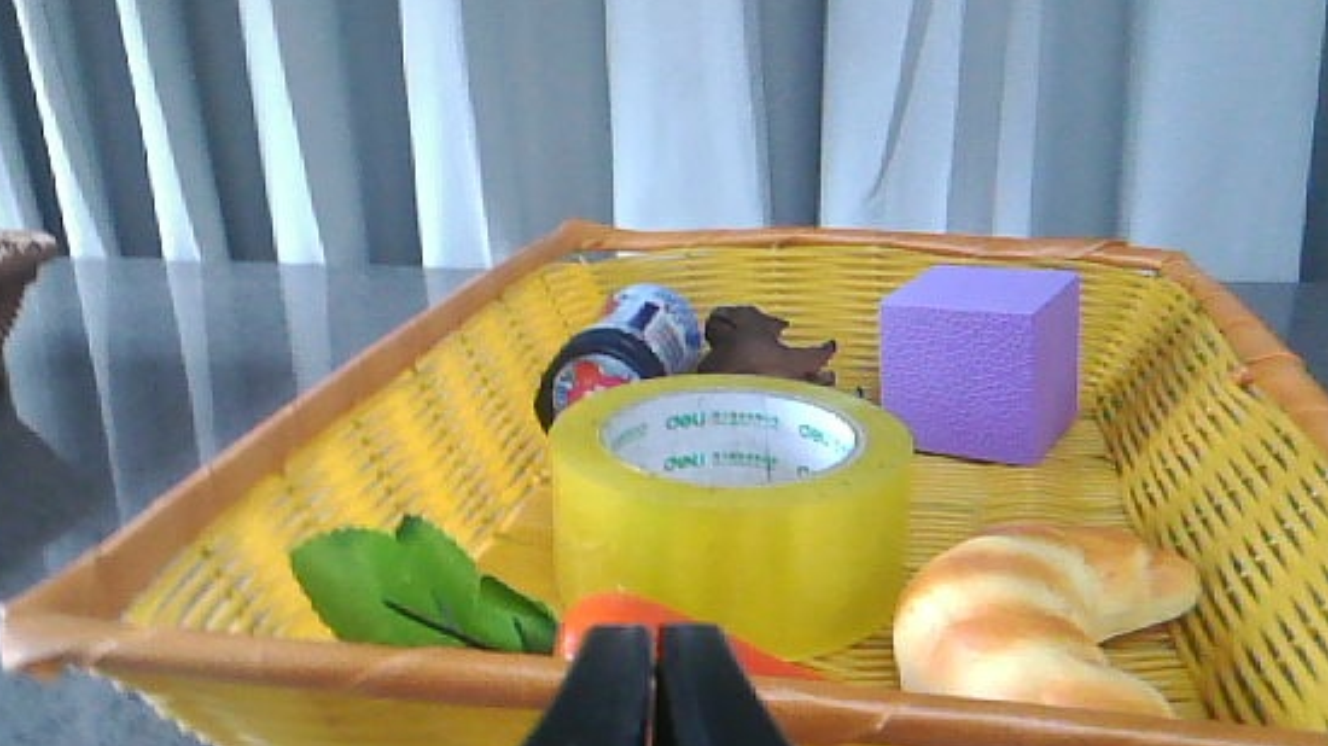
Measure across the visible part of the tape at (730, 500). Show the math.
Real size: about 10.3 cm
Edge pixels: (554, 494), (909, 533)
Apparent size = sqrt((909 - 554)^2 + (533 - 494)^2) = 357 px
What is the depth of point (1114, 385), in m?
0.486
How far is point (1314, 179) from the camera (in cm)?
68.5
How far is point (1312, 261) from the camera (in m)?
0.700
